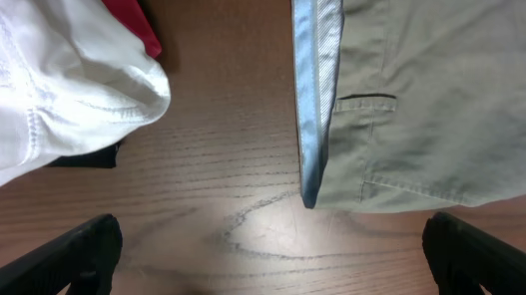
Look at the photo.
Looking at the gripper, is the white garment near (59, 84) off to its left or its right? Left.
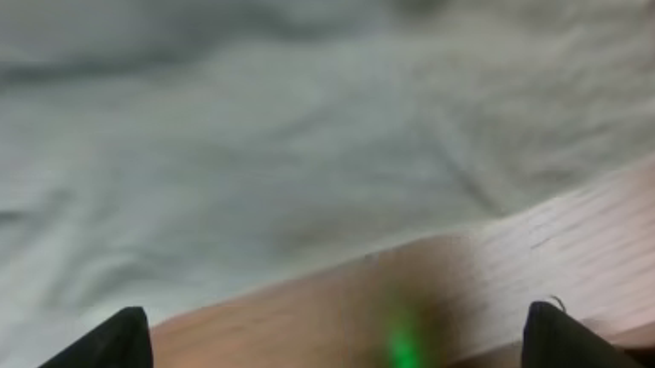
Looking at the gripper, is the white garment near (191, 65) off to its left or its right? Left.
